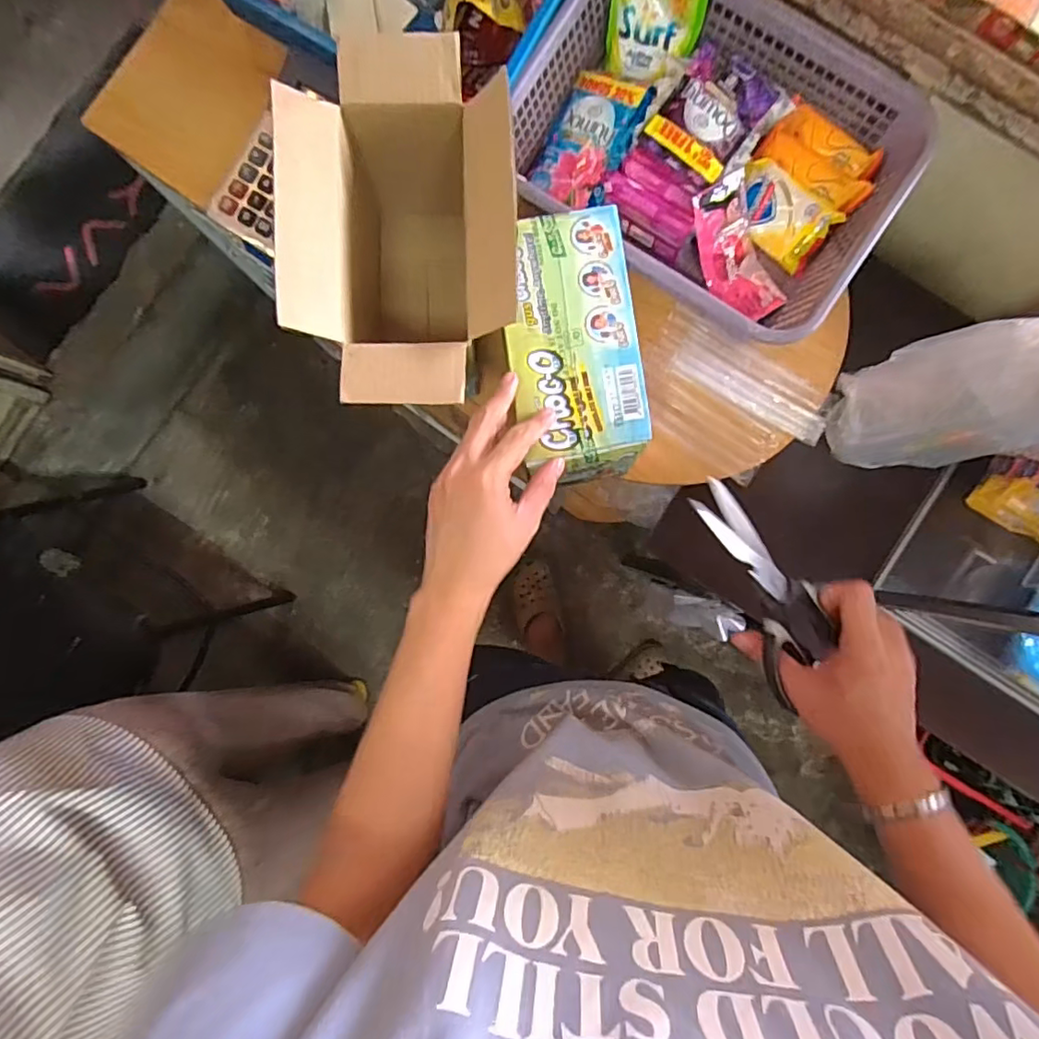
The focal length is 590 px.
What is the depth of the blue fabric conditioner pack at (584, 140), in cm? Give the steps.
Edge pixels: (626, 80), (558, 203)
Real size ≈ 13.8 cm
Size in the image = √((626 - 558)² + (203 - 80)²) = 141 px
Distance = focal length × real size / size in the image = 590 × 13.8 / 141 = 57.7 cm
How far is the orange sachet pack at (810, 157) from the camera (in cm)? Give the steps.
Edge pixels: (774, 124), (872, 190)
Real size ≈ 11.5 cm
Size in the image = √((872 - 774)² + (190 - 124)²) = 118 px
Distance = focal length × real size / size in the image = 590 × 11.5 / 118 = 57.5 cm
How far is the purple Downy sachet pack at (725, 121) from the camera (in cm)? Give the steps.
Edge pixels: (751, 68), (680, 166)
Real size ≈ 11.3 cm
Size in the image = √((751 - 680)² + (166 - 68)²) = 121 px
Distance = focal length × real size / size in the image = 590 × 11.3 / 121 = 55.1 cm
